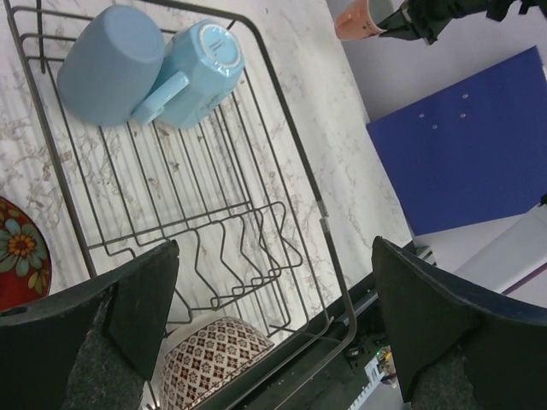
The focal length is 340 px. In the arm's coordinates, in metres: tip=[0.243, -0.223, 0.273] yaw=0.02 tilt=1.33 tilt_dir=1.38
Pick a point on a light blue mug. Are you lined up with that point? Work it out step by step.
Light blue mug: pixel (203, 55)
Where the gripper would land, going straight down: (111, 296)
Offset right in the image ~ 0.008 m
Offset up in the image ~ 0.209 m
Image right, in the arm's axes = (cos(yaw), sin(yaw)) = (cos(0.02), sin(0.02)) = (1.000, 0.020)
Image up, in the arm's axes = (-sin(yaw), cos(yaw)) = (-0.020, 1.000)
Move = offset right * image right + offset up * image up = 0.008 * (1.000, 0.020) + 0.209 * (-0.020, 1.000) = (0.004, 0.209) m
Goal = tip + move = (0.243, -0.223) + (0.004, 0.209) = (0.247, -0.014) m
Length of the move = sqrt(0.004**2 + 0.209**2) = 0.209 m
Lined up (within 0.02 m)? 0.209 >= 0.02, so no
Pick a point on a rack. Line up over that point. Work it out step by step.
Rack: pixel (209, 187)
Where the gripper would land, going straight down: (111, 296)
Offset right in the image ~ 0.097 m
Offset up in the image ~ 0.147 m
Image right, in the arm's axes = (cos(yaw), sin(yaw)) = (cos(0.02), sin(0.02)) = (1.000, 0.020)
Image up, in the arm's axes = (-sin(yaw), cos(yaw)) = (-0.020, 1.000)
Move = offset right * image right + offset up * image up = 0.097 * (1.000, 0.020) + 0.147 * (-0.020, 1.000) = (0.094, 0.149) m
Goal = tip + move = (0.243, -0.223) + (0.094, 0.149) = (0.337, -0.074) m
Length of the move = sqrt(0.094**2 + 0.149**2) = 0.176 m
Lined up to begin with (within 0.02 m)? 0.176 >= 0.02, so no
